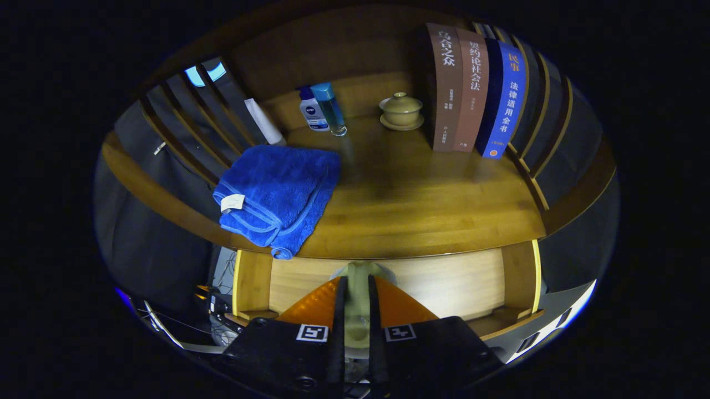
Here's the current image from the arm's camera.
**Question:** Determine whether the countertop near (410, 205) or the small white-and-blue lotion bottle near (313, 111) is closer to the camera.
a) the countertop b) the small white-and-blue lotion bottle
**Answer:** a) the countertop

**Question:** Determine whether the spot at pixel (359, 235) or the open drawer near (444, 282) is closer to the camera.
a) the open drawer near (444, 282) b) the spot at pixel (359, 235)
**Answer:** b) the spot at pixel (359, 235)

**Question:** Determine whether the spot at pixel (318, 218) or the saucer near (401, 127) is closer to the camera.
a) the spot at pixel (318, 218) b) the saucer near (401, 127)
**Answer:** a) the spot at pixel (318, 218)

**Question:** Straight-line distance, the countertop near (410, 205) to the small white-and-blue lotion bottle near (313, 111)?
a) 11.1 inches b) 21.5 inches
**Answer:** a) 11.1 inches

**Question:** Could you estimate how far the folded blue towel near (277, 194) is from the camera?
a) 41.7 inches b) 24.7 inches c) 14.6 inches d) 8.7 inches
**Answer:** d) 8.7 inches

